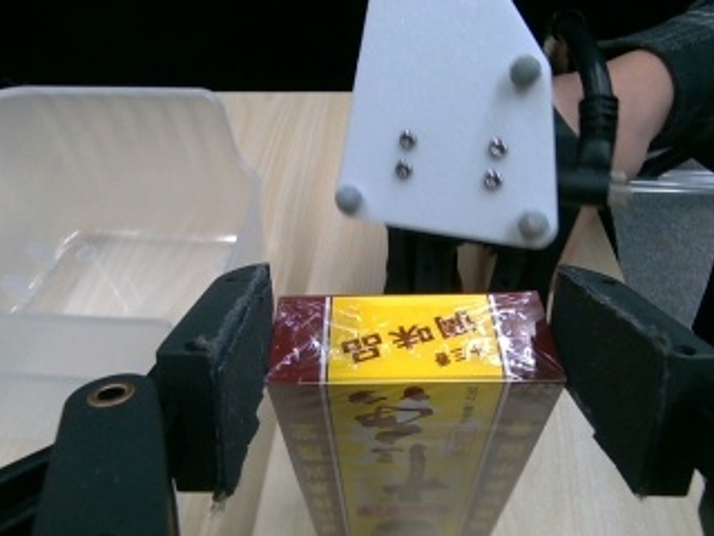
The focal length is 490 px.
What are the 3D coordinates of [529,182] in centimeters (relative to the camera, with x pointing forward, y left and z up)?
(11.7, -4.2, 2.1)

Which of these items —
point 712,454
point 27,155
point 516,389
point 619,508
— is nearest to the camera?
point 712,454

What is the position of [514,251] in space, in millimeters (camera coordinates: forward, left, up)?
(158, -52, 6)

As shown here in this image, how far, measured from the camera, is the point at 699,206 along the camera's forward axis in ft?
4.32

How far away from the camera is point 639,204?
1321 mm

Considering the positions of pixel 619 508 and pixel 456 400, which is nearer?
pixel 456 400

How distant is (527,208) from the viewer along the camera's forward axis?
4.63 inches

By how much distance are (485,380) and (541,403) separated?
0.01 meters

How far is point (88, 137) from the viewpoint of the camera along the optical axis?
0.26 meters

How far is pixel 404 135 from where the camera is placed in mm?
122

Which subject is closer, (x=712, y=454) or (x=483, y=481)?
(x=712, y=454)

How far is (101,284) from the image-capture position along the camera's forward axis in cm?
27.9

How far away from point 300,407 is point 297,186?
25.8cm

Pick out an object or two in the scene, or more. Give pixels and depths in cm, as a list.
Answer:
- box (411,445): 9.7 cm

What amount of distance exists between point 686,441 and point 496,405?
0.096 feet

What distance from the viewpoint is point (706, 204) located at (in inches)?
52.18

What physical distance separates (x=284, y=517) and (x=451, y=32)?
17.9 cm

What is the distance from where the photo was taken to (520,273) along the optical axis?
0.532ft
